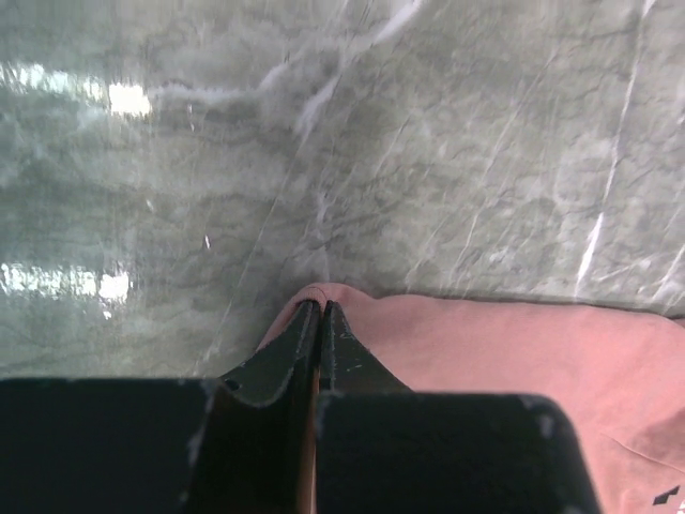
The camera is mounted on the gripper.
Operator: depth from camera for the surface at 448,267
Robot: 17.2 cm.
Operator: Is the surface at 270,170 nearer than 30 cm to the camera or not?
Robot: Yes.
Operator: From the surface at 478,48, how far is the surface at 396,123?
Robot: 3.9 cm.
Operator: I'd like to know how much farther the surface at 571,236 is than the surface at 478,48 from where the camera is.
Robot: 4.0 cm.
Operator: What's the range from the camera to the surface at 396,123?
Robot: 14.6 cm.
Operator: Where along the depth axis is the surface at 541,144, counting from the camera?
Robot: 16.6 cm.
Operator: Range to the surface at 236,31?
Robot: 12.2 cm.
